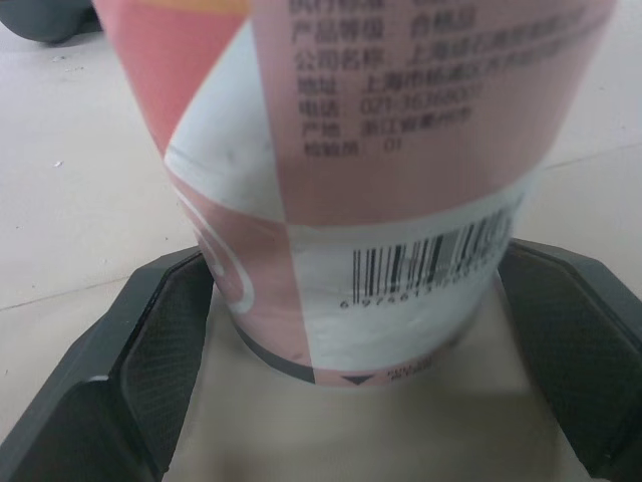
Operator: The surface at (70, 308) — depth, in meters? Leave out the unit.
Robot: 0.103
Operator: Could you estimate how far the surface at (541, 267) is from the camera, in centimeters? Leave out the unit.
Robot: 7.4
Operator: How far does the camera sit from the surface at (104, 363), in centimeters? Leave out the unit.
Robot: 5.5
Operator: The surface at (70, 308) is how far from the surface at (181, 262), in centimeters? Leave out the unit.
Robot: 5.0
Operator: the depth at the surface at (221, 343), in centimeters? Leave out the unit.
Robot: 9.2
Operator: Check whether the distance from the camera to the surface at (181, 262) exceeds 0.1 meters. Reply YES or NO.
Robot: NO
